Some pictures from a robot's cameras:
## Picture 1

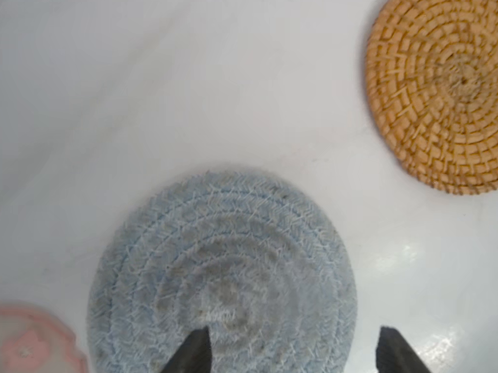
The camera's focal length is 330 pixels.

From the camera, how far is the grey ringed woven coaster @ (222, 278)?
141 millimeters.
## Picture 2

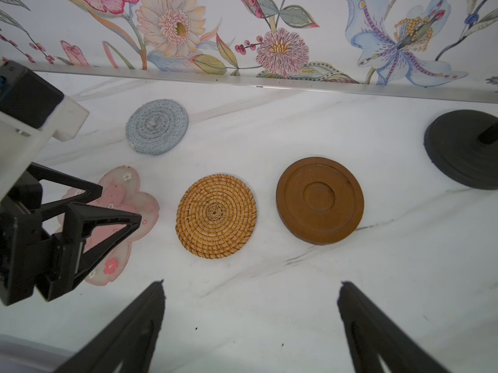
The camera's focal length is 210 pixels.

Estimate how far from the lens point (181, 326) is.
236 millimeters.
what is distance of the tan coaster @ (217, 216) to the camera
278 millimeters.
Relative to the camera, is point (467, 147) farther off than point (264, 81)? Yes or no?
No.
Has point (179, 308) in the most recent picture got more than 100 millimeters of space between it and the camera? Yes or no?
Yes.
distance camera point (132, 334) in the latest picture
75 millimeters.
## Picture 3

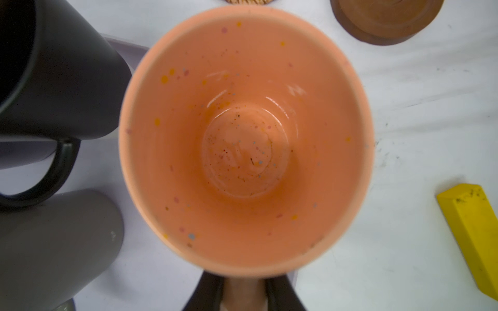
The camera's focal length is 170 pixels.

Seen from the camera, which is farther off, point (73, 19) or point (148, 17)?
Point (148, 17).
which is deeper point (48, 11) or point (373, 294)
Point (373, 294).
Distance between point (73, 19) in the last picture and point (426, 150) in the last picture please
286 millimeters.
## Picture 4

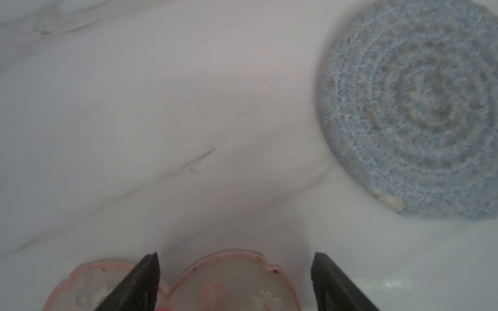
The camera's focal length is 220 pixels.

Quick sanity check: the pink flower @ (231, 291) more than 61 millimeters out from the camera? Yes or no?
Yes.
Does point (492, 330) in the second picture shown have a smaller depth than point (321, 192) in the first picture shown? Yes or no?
No.
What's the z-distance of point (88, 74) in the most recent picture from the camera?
105 millimeters.
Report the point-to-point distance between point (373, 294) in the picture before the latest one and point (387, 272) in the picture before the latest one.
23 millimeters.
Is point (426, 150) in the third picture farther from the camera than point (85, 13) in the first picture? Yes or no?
Yes.
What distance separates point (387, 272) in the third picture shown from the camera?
165 millimeters.
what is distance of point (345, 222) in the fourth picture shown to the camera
107 millimeters.
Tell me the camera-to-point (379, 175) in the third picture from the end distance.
283 millimeters.
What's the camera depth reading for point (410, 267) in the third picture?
165 millimeters.
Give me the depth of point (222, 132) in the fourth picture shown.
107 millimeters.
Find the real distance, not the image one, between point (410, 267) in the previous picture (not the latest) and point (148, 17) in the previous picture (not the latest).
348 millimeters.
